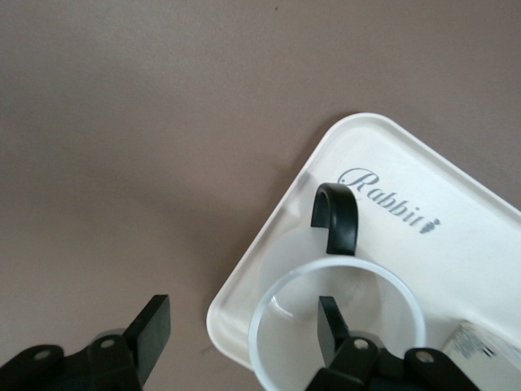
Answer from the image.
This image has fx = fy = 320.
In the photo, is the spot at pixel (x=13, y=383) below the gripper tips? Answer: Yes
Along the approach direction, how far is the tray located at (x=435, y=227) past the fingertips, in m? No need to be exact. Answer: 0.09 m
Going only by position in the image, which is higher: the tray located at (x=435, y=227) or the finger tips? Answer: The tray located at (x=435, y=227)
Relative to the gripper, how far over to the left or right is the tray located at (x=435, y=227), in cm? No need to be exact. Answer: Right 15 cm
